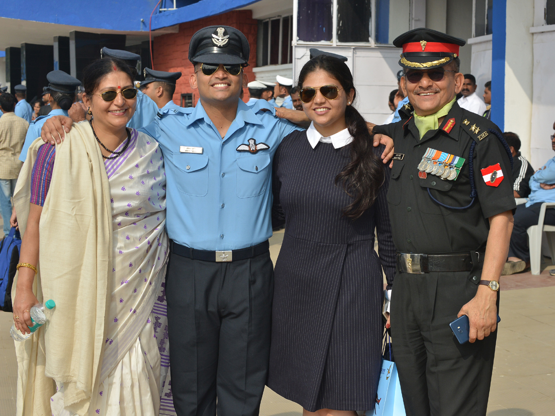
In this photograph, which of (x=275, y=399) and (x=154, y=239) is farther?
(x=275, y=399)

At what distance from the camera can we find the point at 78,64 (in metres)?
14.4

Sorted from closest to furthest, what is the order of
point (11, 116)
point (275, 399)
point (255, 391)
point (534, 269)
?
point (255, 391), point (275, 399), point (534, 269), point (11, 116)

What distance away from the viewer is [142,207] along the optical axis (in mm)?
2537

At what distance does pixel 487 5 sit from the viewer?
27.5ft

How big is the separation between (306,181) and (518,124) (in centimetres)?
565

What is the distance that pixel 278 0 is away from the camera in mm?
10781

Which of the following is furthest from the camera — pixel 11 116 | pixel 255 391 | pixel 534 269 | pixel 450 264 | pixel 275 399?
pixel 11 116

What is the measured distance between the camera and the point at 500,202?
218 centimetres

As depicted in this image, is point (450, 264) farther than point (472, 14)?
No

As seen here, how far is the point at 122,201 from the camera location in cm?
248

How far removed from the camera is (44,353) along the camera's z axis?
102 inches

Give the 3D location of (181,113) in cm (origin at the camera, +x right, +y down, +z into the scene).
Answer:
(-47, -47, 280)

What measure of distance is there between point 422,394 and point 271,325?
756 millimetres

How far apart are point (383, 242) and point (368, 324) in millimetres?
383

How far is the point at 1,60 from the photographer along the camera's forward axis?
78.6 ft

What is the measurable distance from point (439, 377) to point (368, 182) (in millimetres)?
859

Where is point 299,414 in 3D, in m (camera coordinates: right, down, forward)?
(0.13, 1.23, 3.37)

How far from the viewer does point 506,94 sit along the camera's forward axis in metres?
7.18

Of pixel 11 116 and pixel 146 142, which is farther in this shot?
pixel 11 116

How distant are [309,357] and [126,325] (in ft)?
2.75

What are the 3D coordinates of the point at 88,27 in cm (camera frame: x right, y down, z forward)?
(-455, -434, 1358)

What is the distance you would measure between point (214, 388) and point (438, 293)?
46.8 inches
